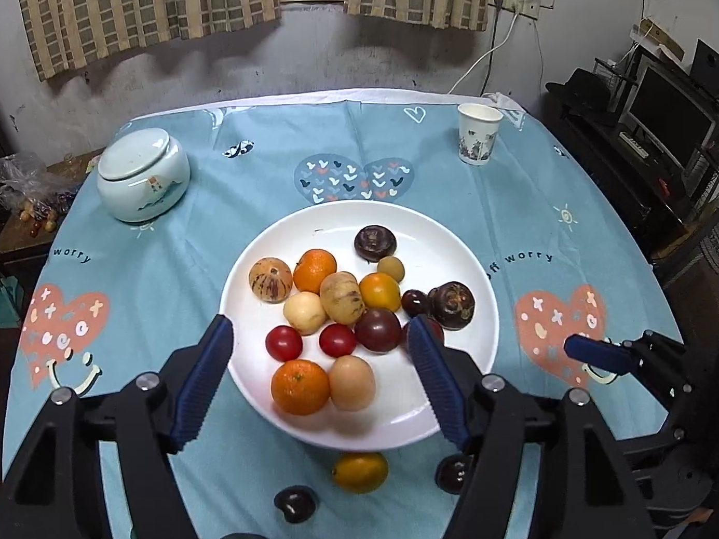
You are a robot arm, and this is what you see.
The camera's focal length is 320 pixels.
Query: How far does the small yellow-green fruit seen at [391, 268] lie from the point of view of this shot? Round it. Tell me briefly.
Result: I'd say 30 cm.
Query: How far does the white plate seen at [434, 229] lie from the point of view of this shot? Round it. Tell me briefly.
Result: I'd say 33 cm.
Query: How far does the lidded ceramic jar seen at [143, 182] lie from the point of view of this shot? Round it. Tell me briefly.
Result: I'd say 34 cm.
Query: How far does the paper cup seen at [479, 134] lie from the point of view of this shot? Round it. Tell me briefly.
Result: I'd say 41 cm.
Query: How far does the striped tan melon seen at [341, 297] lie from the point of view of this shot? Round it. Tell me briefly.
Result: I'd say 25 cm.
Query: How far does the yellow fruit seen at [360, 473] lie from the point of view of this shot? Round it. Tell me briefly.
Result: I'd say 18 cm.
